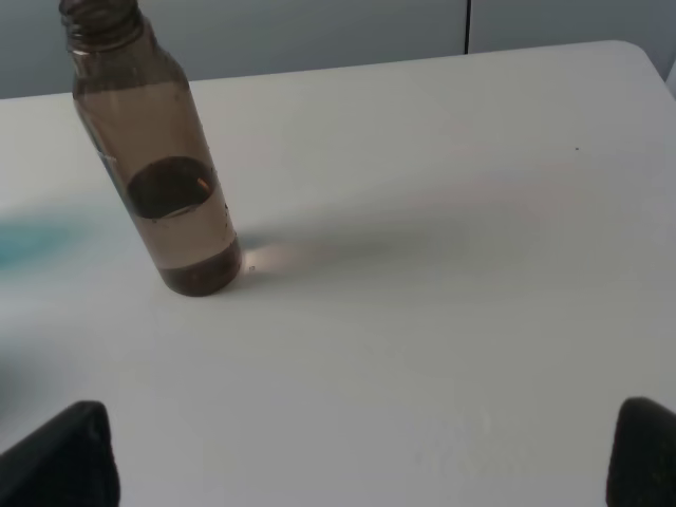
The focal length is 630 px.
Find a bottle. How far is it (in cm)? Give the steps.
Location: (132, 97)
Edge pixels: (103, 161), (197, 119)
Apparent span = sqrt((197 - 103)^2 + (161 - 119)^2) = 103 px
Actual span ≈ 6.1 cm
Depth = focal length * actual span / apparent span = 630 * 6.1 / 103 = 37.3 cm
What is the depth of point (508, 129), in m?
0.55
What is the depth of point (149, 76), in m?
0.36
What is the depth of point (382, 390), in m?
0.38
